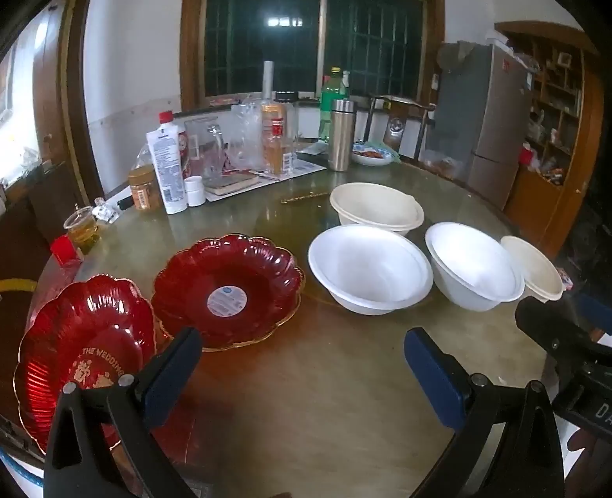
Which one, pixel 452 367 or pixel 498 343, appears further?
pixel 498 343

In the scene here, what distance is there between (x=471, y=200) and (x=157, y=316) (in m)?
0.787

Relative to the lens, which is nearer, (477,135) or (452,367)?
(452,367)

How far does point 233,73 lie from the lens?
1315 millimetres

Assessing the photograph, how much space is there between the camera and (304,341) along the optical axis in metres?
0.245

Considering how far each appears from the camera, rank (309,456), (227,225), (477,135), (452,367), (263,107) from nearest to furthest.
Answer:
(452,367) < (309,456) < (227,225) < (263,107) < (477,135)

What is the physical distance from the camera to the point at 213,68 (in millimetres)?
1245

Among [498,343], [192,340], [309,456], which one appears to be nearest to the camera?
[192,340]

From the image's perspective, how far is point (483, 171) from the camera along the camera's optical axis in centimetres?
122.3

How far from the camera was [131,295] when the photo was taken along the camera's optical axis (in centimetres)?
18.7

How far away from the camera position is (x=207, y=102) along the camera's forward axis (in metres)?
1.345

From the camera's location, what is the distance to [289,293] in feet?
0.761

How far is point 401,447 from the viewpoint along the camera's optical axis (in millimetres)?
151

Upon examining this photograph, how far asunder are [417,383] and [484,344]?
0.407ft

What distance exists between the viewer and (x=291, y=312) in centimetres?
20.1

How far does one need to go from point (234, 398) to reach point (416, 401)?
0.589 feet

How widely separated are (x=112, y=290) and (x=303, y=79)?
5.866 ft

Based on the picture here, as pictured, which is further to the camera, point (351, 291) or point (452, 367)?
point (351, 291)

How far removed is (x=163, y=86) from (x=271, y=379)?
1.759 m

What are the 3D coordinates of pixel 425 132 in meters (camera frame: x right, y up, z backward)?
(0.984, 0.966, -1.643)

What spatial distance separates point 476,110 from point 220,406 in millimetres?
1757

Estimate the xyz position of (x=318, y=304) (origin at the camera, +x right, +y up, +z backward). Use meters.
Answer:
(0.015, -0.067, -0.284)

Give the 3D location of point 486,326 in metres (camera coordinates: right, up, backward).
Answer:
(0.256, -0.106, -0.256)
